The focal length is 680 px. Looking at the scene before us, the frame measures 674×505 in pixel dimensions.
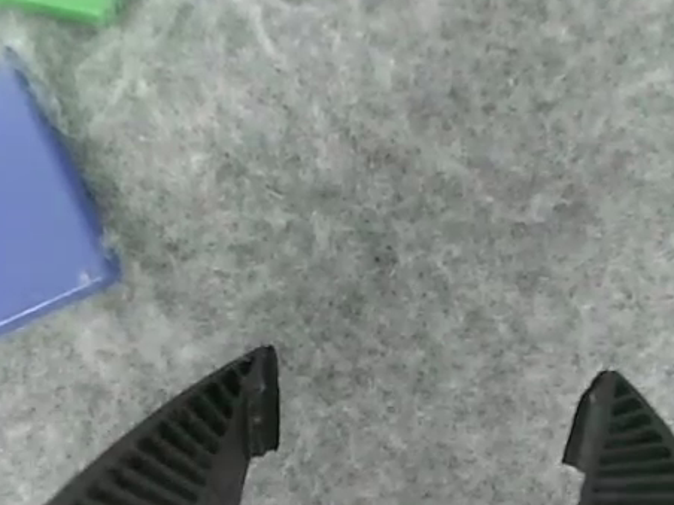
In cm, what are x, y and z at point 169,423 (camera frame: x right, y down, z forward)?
(-2.6, 2.6, 10.3)

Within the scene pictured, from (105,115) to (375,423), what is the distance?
0.287 feet

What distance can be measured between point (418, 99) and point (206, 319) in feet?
0.215

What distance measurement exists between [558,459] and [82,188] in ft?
0.386

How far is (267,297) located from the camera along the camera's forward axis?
0.477 ft

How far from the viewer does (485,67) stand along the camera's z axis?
146mm

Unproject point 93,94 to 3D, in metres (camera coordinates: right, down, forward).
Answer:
(-0.051, -0.033, 0.139)

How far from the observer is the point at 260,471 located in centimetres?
14.7

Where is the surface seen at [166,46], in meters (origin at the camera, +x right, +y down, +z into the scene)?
(-0.036, -0.043, 0.140)

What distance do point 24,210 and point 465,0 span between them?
3.97 inches

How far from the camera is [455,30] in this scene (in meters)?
0.146

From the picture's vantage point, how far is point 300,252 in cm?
14.5

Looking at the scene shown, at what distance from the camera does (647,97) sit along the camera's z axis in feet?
0.490

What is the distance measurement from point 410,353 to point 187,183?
6.1 cm

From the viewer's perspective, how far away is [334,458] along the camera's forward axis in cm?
14.8

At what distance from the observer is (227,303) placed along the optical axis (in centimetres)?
14.5

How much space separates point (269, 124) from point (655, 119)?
0.273 ft

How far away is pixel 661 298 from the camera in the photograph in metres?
0.152
